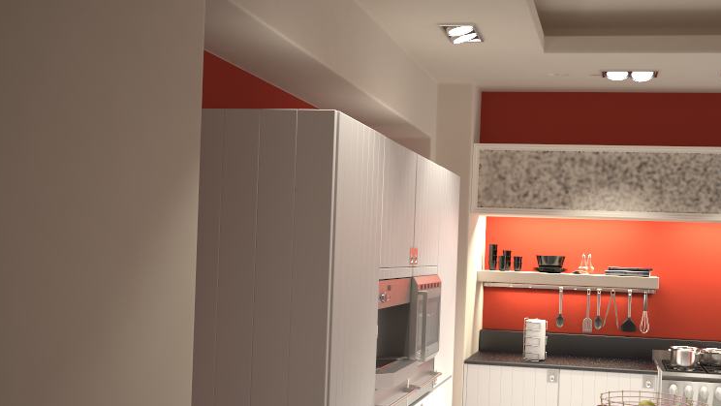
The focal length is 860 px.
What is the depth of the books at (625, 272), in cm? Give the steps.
Edge pixels: (604, 271), (650, 272)
Physical size ≈ 35.1 cm
Size in the image = √((650 − 604)² + (272 − 271)²) = 46 px
Distance from the camera = focal length × physical size ÷ size in the image = 860 × 35.1 ÷ 46 = 656.2 cm
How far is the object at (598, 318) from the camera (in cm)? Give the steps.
Edge pixels: (598, 288), (598, 329)
Physical size ≈ 32.7 cm
Size in the image = 329 − 288 = 41 px
Distance from the camera = focal length × physical size ÷ size in the image = 860 × 32.7 ÷ 41 = 685.9 cm
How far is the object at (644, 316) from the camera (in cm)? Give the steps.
Edge pixels: (647, 293), (643, 334)
Physical size ≈ 32.3 cm
Size in the image = √((647 − 643)² + (334 − 293)²) = 41 px
Distance from the camera = focal length × physical size ÷ size in the image = 860 × 32.3 ÷ 41 = 677.5 cm
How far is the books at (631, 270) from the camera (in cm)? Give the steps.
Edge pixels: (606, 269), (652, 271)
Physical size ≈ 34.9 cm
Size in the image = √((652 − 606)² + (271 − 269)²) = 46 px
Distance from the camera = focal length × physical size ÷ size in the image = 860 × 34.9 ÷ 46 = 652.5 cm
